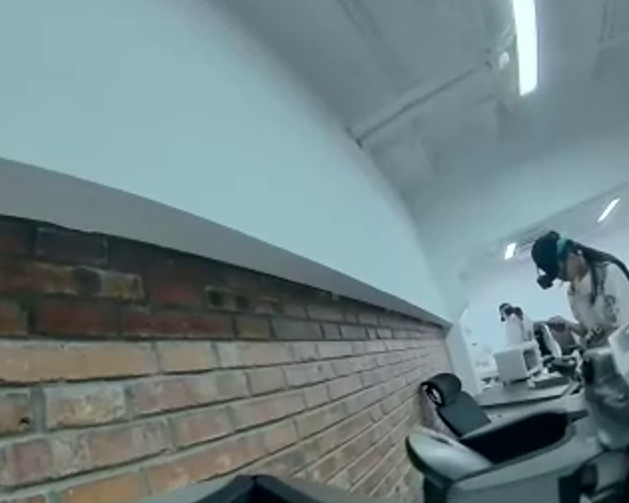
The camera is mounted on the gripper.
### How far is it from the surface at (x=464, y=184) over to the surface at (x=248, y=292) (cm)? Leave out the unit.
352.1

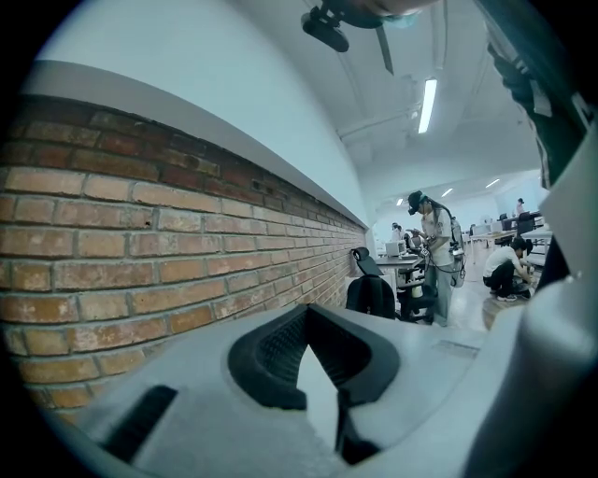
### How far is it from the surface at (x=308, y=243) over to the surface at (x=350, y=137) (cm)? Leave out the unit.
206.2

